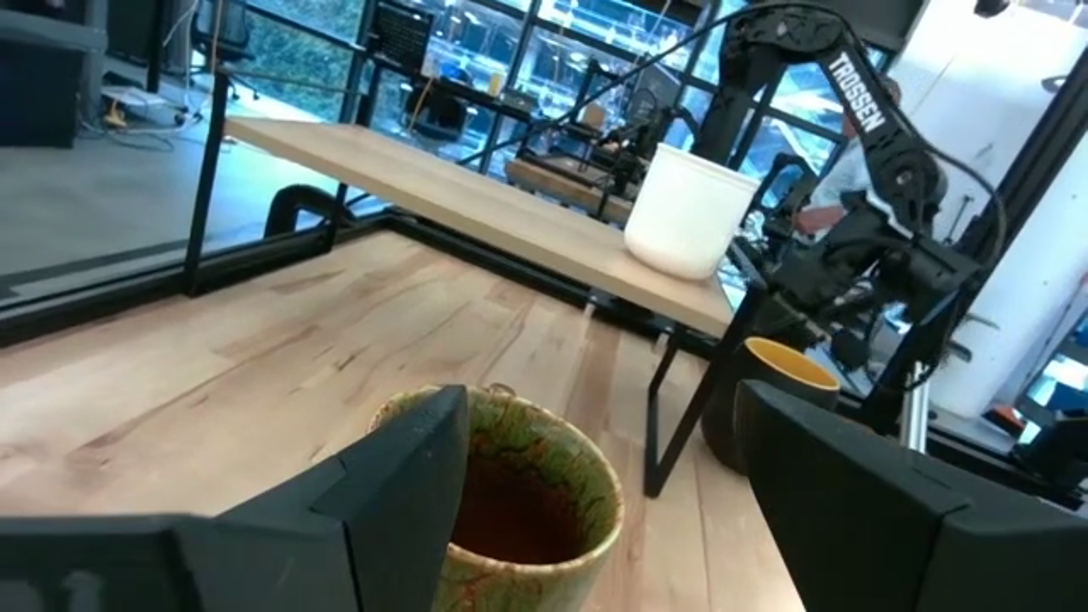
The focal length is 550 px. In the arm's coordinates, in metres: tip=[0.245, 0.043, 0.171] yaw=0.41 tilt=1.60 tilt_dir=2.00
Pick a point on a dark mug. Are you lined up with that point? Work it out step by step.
Dark mug: pixel (769, 362)
Where the gripper would land if lowered vertically: below the image
Offset right in the image ≈ 0.211 m
Offset up in the image ≈ 0.335 m
Image right, in the arm's axes = (cos(yaw), sin(yaw)) = (cos(0.41), sin(0.41)) = (0.917, 0.399)
Image up, in the arm's axes = (-sin(yaw), cos(yaw)) = (-0.399, 0.917)
Move = offset right · image right + offset up · image up = 0.211 · (0.917, 0.399) + 0.335 · (-0.399, 0.917) = (0.060, 0.391) m
New position = tip + move = (0.245, 0.043) + (0.060, 0.391) = (0.305, 0.434) m
Distance to move = √(0.060² + 0.391²) = 0.396 m
Lined up (within 0.02 m)? 0.396 ≥ 0.02, so no
